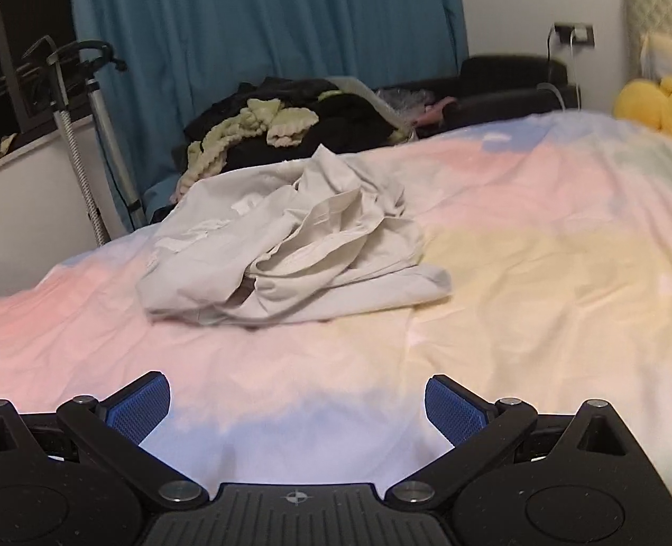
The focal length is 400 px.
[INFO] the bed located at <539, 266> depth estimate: 33.6 centimetres
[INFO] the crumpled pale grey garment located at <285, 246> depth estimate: 33.2 centimetres
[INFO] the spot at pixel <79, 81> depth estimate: 89.7 centimetres
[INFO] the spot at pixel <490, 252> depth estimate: 37.2 centimetres
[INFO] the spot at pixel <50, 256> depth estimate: 131.5 centimetres
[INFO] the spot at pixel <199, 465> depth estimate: 19.6 centimetres
